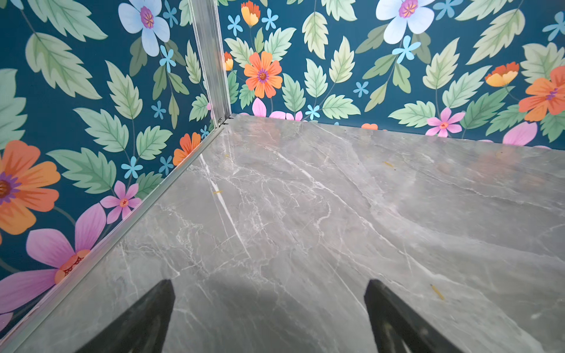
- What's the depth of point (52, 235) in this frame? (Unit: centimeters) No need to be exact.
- About 23 cm
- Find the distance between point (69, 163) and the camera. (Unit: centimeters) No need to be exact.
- About 23 cm
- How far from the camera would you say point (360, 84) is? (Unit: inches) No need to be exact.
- About 15 in
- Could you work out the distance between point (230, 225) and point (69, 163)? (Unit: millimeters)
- About 202 mm
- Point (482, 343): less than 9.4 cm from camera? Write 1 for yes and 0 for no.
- 0
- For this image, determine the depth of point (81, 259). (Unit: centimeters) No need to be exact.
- About 26 cm
